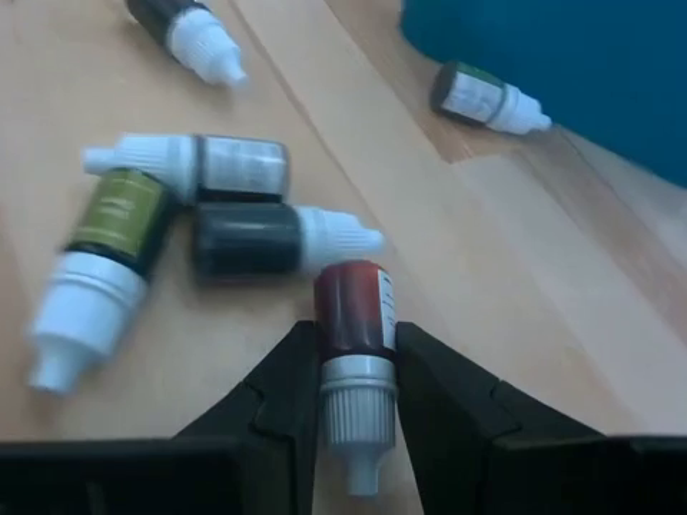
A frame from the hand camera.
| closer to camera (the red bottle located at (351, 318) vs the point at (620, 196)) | red bottle located at (351, 318) |
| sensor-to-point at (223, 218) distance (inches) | 3.9 |
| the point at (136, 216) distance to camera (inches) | 3.6 |
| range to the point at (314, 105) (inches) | 6.2 |
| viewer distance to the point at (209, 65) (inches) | 5.3 |
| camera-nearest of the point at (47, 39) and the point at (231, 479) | point at (231, 479) |
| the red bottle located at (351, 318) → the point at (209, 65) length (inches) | 3.5 |
